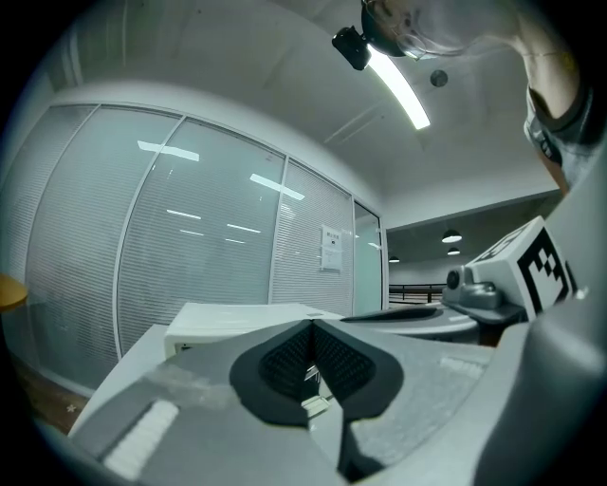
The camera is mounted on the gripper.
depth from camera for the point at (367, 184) 2.21 metres
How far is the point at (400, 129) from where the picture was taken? 1.64 metres
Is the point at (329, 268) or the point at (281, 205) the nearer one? the point at (281, 205)
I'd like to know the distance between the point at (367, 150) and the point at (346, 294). 2.46 metres
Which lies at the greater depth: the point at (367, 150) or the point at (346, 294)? the point at (367, 150)
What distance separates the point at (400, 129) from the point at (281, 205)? 2.30 metres
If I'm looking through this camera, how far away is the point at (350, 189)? 1.88 metres
